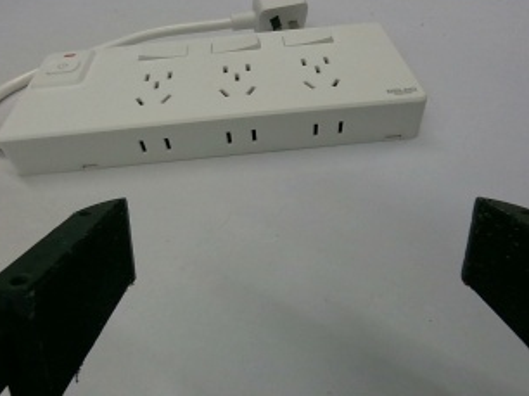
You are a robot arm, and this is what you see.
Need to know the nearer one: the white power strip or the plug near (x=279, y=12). The white power strip
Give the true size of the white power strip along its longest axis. 0.208 meters
